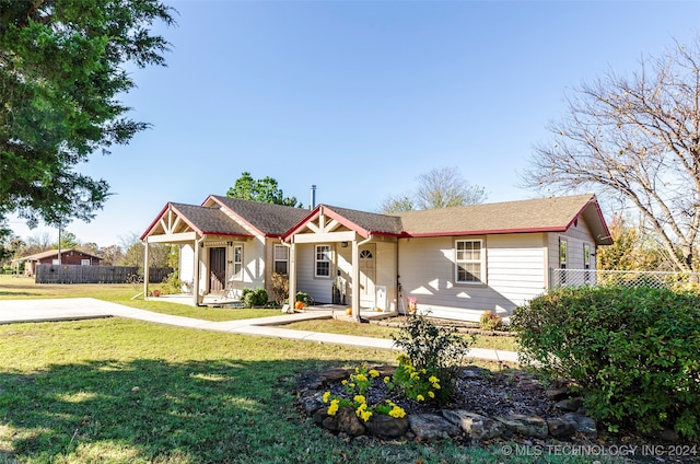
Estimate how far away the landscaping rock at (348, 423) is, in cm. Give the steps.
Opposite edges: (337, 426), (364, 426)
Physical size ≈ 26.7 cm
Apparent size = 364 - 337 = 27 px
Focal length ≈ 370 px
Distance from the camera = focal length * physical size / apparent size = 370 * 26.7 / 27 = 365.9 cm
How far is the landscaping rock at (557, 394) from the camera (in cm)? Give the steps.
Opposite edges: (546, 395), (569, 393)
Physical size ≈ 27.2 cm
Apparent size = sqrt((569 - 546)^2 + (395 - 393)^2) = 23 px
Distance from the camera = focal length * physical size / apparent size = 370 * 27.2 / 23 = 437.6 cm
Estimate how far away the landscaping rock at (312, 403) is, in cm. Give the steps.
Opposite edges: (298, 401), (322, 401)
Physical size ≈ 27.0 cm
Apparent size = 322 - 298 = 24 px
Distance from the camera = focal length * physical size / apparent size = 370 * 27.0 / 24 = 416.2 cm
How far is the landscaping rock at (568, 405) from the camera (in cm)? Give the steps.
Opposite edges: (554, 405), (582, 405)
Physical size ≈ 30.8 cm
Apparent size = 582 - 554 = 28 px
Distance from the camera = focal length * physical size / apparent size = 370 * 30.8 / 28 = 407.0 cm
